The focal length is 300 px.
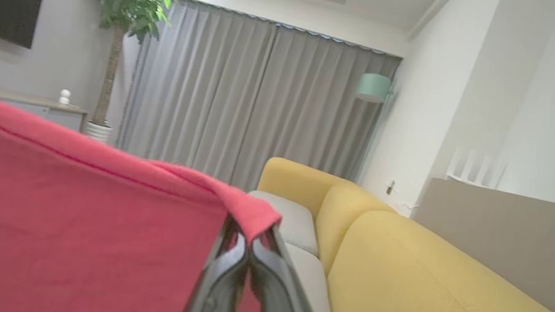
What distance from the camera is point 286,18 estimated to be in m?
3.480

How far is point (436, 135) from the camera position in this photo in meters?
1.694

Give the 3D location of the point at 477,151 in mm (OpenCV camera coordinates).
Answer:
(961, -18, 1559)

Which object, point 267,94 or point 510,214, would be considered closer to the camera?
point 510,214

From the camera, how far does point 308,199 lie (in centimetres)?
261.5

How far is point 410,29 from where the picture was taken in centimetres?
333.3

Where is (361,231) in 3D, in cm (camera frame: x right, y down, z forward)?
(33.5, 30.4, 123.1)

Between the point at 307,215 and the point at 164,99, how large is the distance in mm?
2407

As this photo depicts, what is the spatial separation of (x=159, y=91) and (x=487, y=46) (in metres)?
3.231

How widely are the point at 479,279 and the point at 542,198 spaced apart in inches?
32.46

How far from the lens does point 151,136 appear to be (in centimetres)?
367.0

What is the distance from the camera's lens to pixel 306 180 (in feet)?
8.629

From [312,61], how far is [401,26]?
3.038 feet

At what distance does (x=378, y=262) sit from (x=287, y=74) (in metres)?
2.921

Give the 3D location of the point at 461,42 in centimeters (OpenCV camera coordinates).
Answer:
(103.7, -63.8, 187.0)

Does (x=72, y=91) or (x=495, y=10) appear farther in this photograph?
(x=72, y=91)

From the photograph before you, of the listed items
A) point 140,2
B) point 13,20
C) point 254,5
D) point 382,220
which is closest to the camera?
point 382,220

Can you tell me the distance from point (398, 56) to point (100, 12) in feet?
9.999

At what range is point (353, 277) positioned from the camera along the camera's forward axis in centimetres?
101.4

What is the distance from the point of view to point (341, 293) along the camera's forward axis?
106.1 centimetres

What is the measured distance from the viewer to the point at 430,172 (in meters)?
1.590

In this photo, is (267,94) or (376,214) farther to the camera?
(267,94)

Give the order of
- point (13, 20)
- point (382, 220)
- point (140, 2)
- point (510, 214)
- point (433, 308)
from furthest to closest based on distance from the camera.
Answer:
point (140, 2) → point (13, 20) → point (382, 220) → point (510, 214) → point (433, 308)
